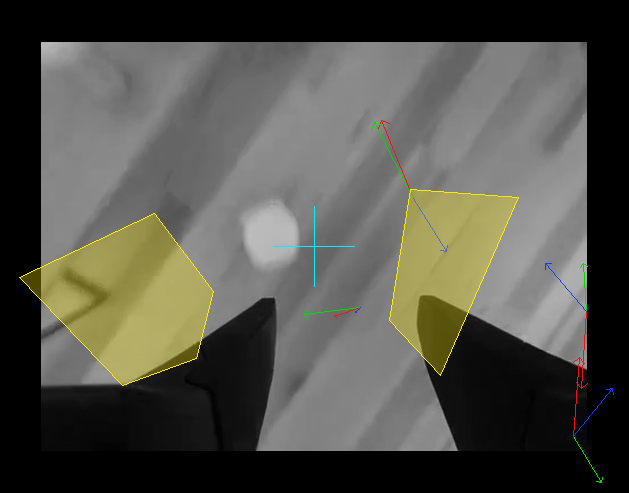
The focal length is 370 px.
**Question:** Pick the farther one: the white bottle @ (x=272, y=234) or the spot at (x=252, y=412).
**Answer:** The white bottle @ (x=272, y=234)

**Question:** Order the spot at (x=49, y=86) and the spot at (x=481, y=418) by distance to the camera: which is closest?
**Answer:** The spot at (x=481, y=418)

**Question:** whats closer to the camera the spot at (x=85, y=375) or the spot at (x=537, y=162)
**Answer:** The spot at (x=85, y=375)

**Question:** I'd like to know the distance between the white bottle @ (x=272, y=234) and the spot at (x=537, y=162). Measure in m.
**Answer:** About 0.308 meters

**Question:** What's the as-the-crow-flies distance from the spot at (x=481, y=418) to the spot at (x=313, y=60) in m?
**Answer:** About 0.337 meters

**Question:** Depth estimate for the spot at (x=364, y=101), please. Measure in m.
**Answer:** About 0.351 meters

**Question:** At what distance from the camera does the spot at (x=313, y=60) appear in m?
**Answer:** About 0.338 meters

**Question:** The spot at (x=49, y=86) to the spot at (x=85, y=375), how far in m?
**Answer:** About 0.251 meters

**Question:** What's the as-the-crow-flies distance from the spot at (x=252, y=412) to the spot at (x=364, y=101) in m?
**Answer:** About 0.329 meters

